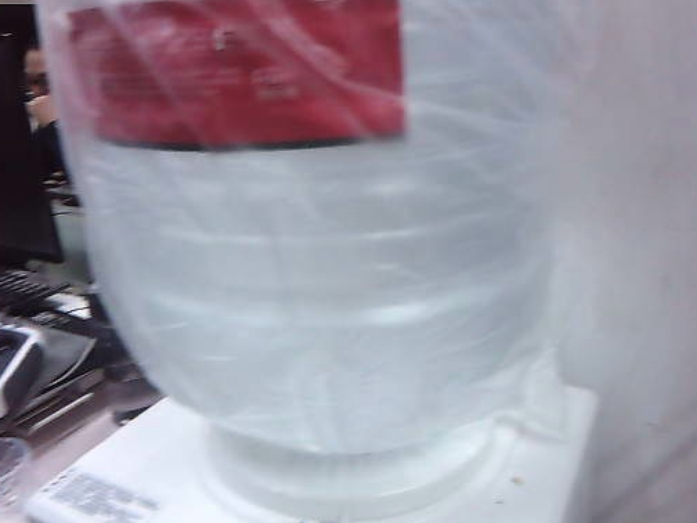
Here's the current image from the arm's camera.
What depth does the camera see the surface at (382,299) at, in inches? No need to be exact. About 11 inches
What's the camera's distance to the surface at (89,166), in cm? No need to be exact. About 28 centimeters
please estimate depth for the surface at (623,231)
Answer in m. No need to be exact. About 0.45 meters
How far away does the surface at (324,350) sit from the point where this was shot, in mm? About 280 millimeters
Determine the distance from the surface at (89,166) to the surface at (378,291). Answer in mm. About 139 millimeters
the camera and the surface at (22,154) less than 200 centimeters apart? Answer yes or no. Yes
